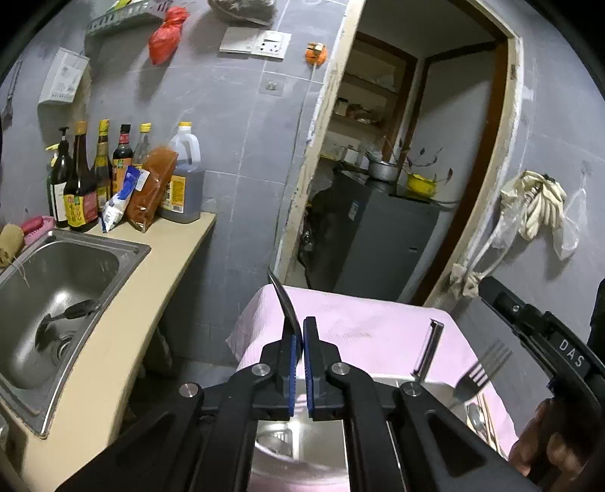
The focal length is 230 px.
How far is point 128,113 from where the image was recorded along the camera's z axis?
423 millimetres

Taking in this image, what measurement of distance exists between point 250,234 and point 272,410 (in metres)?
0.640

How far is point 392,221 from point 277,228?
68.1 cm

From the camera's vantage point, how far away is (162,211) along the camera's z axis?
1.691 ft

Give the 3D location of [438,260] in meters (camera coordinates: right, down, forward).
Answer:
(0.635, -0.013, 0.928)

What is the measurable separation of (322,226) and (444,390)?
143.0cm

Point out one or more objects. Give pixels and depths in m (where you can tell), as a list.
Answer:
- dark knife (284, 303)
- pink-covered worktop (359, 322): 0.389 m

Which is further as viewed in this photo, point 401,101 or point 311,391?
point 401,101

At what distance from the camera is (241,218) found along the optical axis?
0.645m

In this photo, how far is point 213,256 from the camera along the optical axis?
2.290 ft

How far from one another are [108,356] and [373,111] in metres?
2.142

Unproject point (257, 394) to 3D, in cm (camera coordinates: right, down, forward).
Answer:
(-1.4, 4.4, 7.0)

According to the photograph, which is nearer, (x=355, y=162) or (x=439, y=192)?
(x=439, y=192)

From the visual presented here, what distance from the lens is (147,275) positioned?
1.134 feet

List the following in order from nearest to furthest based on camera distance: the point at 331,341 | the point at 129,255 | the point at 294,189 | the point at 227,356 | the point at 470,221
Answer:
the point at 331,341
the point at 129,255
the point at 294,189
the point at 470,221
the point at 227,356

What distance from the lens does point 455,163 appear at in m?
1.022

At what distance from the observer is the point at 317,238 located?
64.35 inches

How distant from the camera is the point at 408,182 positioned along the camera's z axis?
1196 mm
